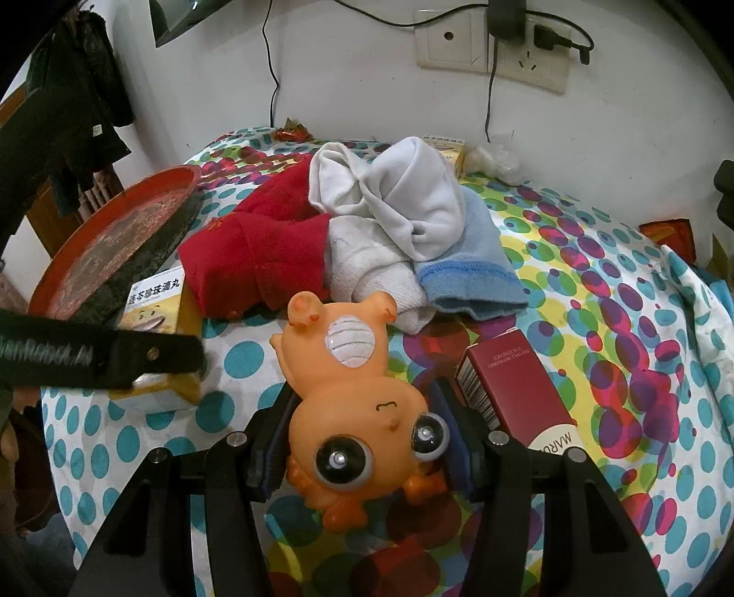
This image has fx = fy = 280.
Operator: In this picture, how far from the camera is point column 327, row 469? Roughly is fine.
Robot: About 7 centimetres from the camera.
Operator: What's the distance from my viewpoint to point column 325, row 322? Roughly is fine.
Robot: Roughly 10 centimetres.
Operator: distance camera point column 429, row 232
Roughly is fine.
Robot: The camera is 13 centimetres from point column 429, row 232.
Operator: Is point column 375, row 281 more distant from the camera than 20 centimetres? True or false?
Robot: False
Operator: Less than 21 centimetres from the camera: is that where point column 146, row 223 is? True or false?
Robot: False
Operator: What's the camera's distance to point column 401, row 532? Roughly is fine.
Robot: 8 centimetres from the camera.
